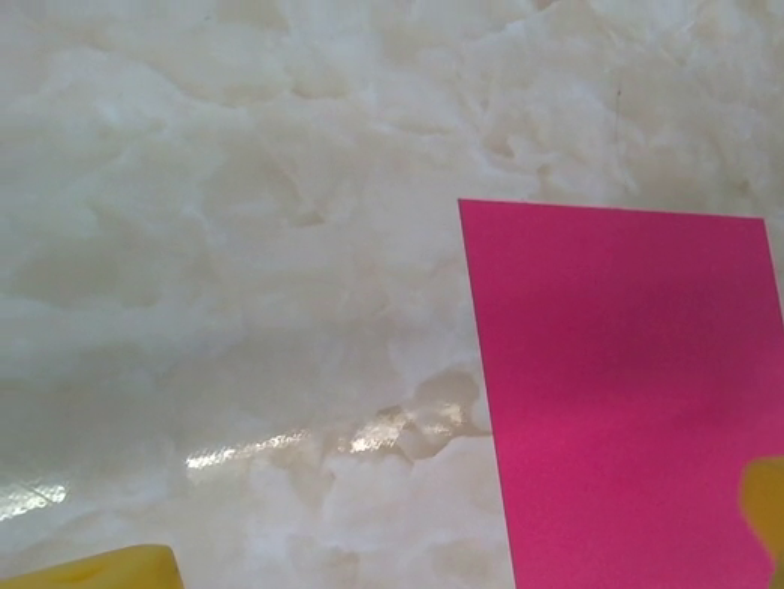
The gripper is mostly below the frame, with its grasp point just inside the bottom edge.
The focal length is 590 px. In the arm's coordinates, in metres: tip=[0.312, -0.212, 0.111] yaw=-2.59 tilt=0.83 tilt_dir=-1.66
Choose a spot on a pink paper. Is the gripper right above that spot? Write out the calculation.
Pink paper: pixel (633, 328)
Going straight down, the gripper lands at: (295, 526)
Gap right in the image ≈ 0.139 m
Gap up in the image ≈ 0.078 m
Image right, in the arm's axes = (cos(yaw), sin(yaw)) = (cos(-2.59), sin(-2.59)) = (-0.852, -0.524)
Image up, in the arm's axes = (-sin(yaw), cos(yaw)) = (0.524, -0.852)
Move = gap right · image right + gap up · image up = 0.139 · (-0.852, -0.524) + 0.078 · (0.524, -0.852) = (-0.078, -0.139) m
New position = tip + move = (0.312, -0.212) + (-0.078, -0.139) = (0.234, -0.351) m
Distance to move = √((-0.078)² + (-0.139)²) = 0.159 m
Lined up (within 0.02 m)? 0.159 ≥ 0.02, so no
